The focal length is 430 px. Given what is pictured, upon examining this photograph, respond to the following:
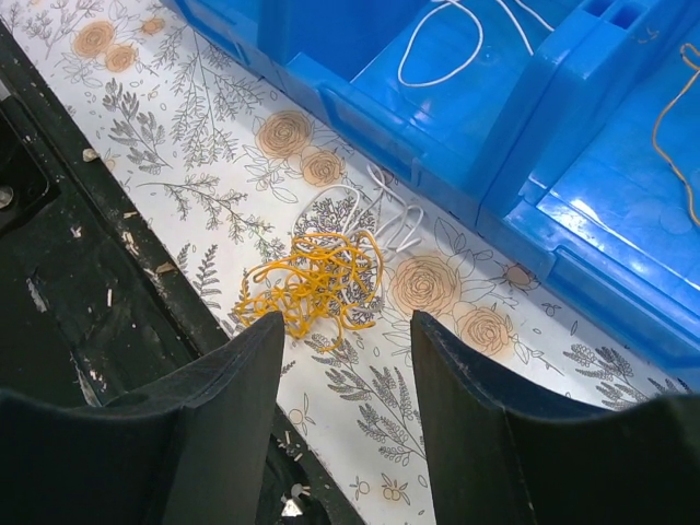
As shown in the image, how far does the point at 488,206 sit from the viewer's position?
20.0 cm

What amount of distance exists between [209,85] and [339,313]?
0.684 feet

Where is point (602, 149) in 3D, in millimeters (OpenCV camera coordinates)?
(150, -70, 253)

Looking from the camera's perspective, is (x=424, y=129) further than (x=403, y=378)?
Yes

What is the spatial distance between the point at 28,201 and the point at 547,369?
376mm

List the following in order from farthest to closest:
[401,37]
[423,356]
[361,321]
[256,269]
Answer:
[401,37] > [256,269] > [361,321] > [423,356]

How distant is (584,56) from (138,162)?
29.2 cm

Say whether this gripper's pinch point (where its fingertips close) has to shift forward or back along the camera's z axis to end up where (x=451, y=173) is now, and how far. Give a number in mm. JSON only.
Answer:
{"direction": "forward", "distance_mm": 60}

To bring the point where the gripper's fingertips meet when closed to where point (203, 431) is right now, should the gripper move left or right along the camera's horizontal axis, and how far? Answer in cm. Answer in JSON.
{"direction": "left", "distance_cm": 2.2}

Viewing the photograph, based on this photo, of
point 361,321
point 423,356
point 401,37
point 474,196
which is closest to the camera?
point 423,356

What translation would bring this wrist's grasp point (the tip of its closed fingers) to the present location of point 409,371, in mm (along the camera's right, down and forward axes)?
(34, 38, 88)

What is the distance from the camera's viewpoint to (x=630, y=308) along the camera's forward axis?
0.182 m

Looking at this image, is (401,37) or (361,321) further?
(401,37)

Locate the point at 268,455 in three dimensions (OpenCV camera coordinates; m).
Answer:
(-0.046, 0.106, 0.241)

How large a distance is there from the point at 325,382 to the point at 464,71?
0.726 ft

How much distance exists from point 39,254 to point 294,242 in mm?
196

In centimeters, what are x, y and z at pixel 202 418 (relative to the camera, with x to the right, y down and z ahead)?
(-2.4, 2.4, 6.9)

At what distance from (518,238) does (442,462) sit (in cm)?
13.0

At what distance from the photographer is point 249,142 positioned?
304 mm

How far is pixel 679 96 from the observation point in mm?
254

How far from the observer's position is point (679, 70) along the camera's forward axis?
0.259m

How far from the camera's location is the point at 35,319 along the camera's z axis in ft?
0.956

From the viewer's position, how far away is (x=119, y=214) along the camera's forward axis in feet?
1.047

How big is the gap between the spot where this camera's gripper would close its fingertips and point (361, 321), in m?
0.103

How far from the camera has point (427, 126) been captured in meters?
0.279

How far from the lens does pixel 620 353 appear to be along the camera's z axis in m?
0.221
